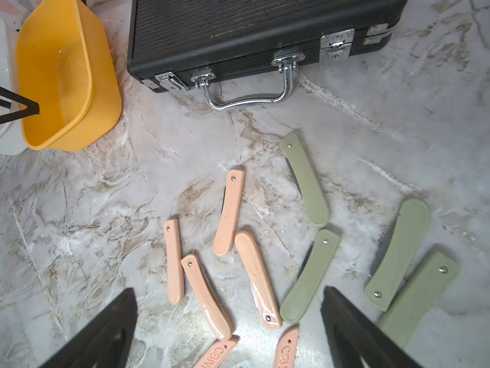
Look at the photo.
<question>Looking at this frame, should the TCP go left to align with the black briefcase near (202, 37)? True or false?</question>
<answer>True</answer>
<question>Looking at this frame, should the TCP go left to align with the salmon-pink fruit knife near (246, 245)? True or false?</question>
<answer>False</answer>
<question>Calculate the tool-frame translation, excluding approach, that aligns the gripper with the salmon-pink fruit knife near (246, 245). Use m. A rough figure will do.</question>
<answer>0.02 right, 0.08 down</answer>
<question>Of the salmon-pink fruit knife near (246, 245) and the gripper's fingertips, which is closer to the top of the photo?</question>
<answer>The salmon-pink fruit knife near (246, 245)</answer>
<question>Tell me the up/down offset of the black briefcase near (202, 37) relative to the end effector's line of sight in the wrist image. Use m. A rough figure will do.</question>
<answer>0.11 up</answer>
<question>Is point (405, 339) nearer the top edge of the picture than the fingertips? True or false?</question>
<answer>False</answer>
